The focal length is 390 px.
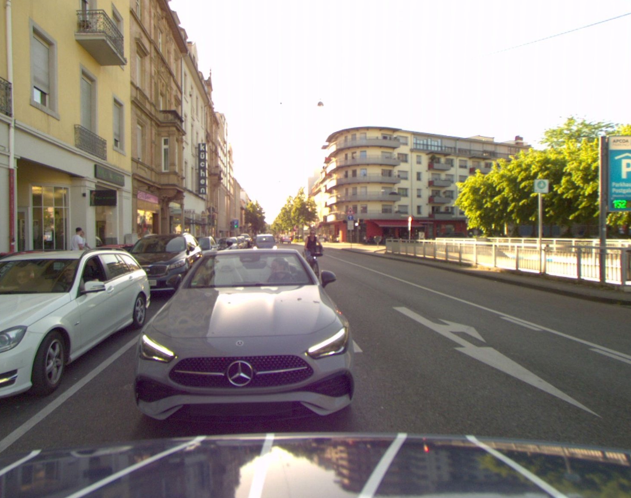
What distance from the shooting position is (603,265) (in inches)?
439

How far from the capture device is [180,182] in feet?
79.9

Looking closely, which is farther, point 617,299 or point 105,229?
point 105,229

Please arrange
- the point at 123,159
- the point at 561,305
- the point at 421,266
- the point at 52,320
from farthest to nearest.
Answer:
the point at 421,266 > the point at 123,159 > the point at 561,305 > the point at 52,320

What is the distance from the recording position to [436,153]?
2709 inches

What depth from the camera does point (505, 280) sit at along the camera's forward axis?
45.5 feet

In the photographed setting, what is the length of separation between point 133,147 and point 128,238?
4692 millimetres

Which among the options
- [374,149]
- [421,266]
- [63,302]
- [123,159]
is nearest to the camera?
[63,302]

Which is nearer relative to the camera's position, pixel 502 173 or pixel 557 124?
pixel 502 173

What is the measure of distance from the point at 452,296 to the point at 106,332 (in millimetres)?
8638

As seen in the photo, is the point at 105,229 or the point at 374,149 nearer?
the point at 105,229

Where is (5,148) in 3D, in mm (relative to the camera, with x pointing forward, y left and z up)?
(9006, 7900, 2543)

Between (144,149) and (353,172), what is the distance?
46048mm

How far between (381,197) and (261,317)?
2340 inches

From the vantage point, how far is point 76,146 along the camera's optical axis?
12591mm

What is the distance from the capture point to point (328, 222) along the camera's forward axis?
76880mm

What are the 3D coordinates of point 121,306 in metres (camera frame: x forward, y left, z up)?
(5.62, 2.95, -0.87)

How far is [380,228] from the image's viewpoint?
63371mm

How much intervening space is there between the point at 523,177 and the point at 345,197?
33.7 meters

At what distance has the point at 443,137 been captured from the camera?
69.4 metres

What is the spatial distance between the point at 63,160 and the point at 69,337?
10243 mm

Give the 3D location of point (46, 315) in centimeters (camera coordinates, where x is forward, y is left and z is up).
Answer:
(393, 293, -73)

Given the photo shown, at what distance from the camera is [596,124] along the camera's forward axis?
151 feet
